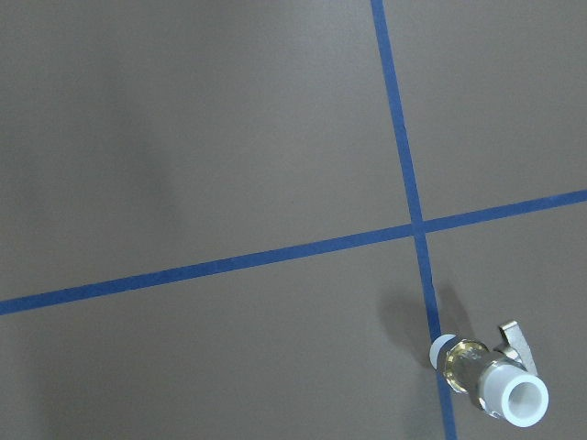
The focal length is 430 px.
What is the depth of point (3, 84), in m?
0.31
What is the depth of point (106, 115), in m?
0.32
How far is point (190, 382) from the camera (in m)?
0.33
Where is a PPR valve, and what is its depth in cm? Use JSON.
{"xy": [502, 384], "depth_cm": 26.7}
